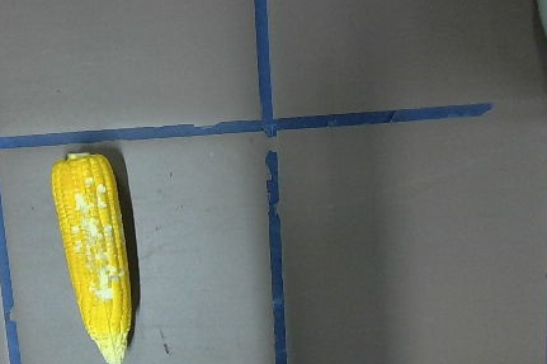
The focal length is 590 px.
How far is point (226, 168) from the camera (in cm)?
49.8
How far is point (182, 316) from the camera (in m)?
0.525
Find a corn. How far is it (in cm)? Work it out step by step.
Pixel: (84, 188)
Opposite edges: (68, 265), (125, 254)
Apparent size = √((125 − 68)² + (265 − 254)²) = 58 px
Real size ≈ 4.6 cm
Distance = focal length × real size / apparent size = 590 × 4.6 / 58 = 46.8 cm
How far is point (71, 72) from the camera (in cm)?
48.4
